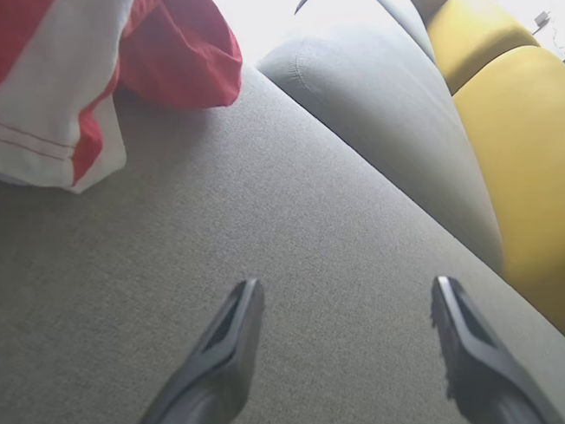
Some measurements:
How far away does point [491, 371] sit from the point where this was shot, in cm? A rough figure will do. 7 cm
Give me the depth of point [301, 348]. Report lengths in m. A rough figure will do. 0.24 m
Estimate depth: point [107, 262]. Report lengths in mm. 207 mm
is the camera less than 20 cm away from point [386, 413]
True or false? False
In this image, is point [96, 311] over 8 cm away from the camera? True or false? True
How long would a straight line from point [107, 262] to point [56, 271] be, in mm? 22 mm
